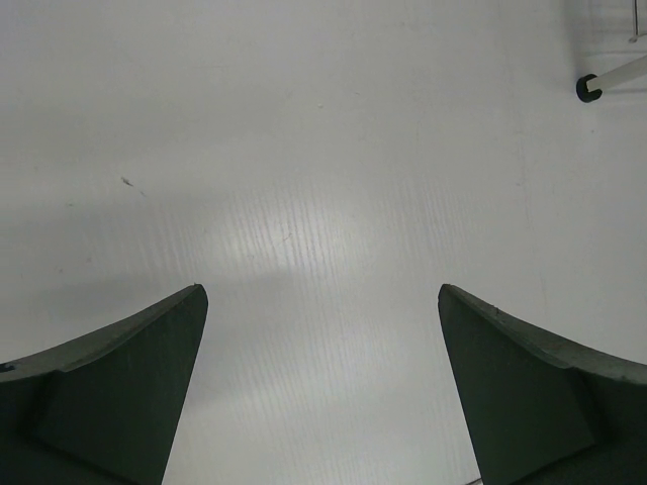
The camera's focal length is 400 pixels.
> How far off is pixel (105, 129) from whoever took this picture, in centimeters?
23 cm
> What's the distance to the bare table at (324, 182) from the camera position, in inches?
11 in
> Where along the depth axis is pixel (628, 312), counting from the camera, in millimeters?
369 mm
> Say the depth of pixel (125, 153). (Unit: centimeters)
24 cm
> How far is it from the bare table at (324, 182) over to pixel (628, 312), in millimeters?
319 mm
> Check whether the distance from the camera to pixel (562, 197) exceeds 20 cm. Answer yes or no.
yes
